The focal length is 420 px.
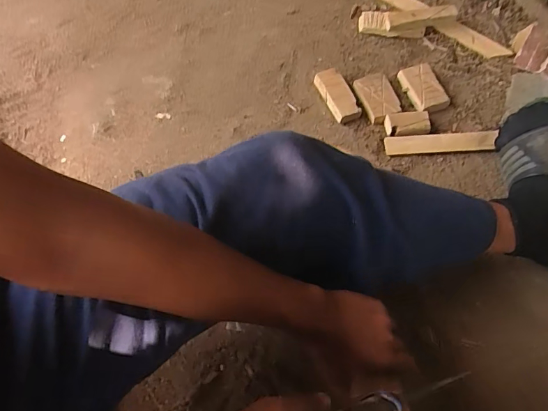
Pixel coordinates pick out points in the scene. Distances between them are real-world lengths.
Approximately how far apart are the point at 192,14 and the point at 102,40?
0.180 meters

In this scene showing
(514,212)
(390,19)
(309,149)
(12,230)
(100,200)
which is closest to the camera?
(12,230)

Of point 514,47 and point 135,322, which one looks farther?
point 514,47

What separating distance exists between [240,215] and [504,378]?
476 mm

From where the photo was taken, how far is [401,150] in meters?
0.701

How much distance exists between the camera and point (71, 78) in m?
0.790

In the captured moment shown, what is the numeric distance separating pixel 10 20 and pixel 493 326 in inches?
41.10

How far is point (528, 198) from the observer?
1.865ft

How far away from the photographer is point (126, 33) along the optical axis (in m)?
0.817

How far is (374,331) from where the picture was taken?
41.0cm

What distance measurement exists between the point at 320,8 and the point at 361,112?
0.871 feet

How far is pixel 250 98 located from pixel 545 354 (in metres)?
0.600

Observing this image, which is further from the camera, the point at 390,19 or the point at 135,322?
the point at 390,19

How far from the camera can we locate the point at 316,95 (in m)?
0.750

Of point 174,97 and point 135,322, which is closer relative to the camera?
point 135,322

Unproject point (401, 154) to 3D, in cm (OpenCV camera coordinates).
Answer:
(21.2, -8.4, 70.0)

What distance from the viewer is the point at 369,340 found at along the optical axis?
0.408 metres

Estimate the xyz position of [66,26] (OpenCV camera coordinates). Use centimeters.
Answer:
(-40.4, -35.0, 82.0)

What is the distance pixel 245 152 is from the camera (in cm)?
38.4

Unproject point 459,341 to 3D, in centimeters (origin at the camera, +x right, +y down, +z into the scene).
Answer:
(27.2, 20.0, 61.8)

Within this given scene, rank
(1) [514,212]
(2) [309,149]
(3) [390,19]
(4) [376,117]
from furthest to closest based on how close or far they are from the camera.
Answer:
1. (3) [390,19]
2. (4) [376,117]
3. (1) [514,212]
4. (2) [309,149]

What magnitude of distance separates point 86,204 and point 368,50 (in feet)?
2.305

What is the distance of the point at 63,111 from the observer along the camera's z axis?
2.481ft
